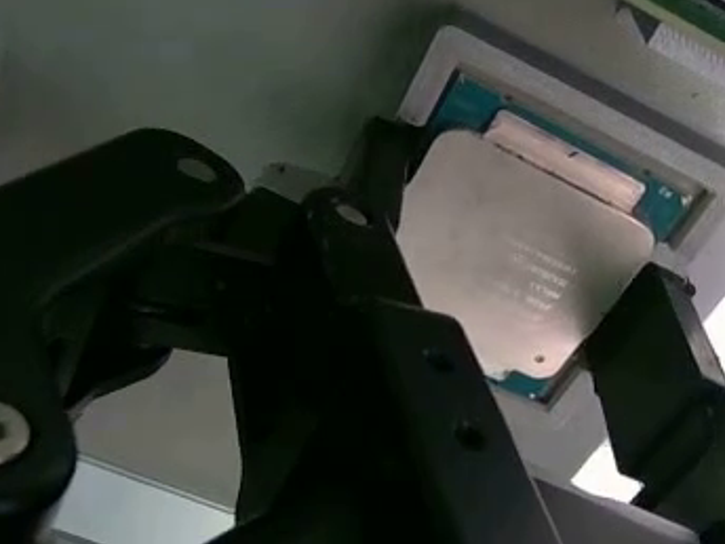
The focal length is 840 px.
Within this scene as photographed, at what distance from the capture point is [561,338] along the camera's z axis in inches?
6.12

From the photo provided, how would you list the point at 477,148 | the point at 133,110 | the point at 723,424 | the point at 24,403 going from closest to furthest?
1. the point at 24,403
2. the point at 723,424
3. the point at 477,148
4. the point at 133,110

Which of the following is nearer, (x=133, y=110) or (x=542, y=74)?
(x=542, y=74)

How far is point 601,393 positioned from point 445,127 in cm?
5.4

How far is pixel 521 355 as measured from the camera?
0.519 ft

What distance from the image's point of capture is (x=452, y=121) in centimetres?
13.7

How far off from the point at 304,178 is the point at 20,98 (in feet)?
0.207

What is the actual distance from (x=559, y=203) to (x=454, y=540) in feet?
0.278

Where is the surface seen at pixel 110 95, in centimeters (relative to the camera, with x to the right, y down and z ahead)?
(-4.5, -3.2, 15.6)

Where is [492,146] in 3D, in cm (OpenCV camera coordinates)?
(2.2, -2.1, 13.6)

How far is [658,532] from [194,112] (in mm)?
107

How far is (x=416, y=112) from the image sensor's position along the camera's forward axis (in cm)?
13.6

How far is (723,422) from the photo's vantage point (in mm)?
113

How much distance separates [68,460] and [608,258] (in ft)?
0.341

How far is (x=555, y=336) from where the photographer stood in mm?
155

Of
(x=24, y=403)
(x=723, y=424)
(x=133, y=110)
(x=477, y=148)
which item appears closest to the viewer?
(x=24, y=403)

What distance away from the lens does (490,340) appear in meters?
0.157

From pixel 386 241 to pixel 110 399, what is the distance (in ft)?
0.354

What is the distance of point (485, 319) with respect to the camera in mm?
155

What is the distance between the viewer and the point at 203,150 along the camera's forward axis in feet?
0.376

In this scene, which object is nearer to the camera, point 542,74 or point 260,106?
point 542,74

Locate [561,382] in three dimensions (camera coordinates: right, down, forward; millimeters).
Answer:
(39, 22, 162)

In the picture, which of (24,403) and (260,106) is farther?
(260,106)
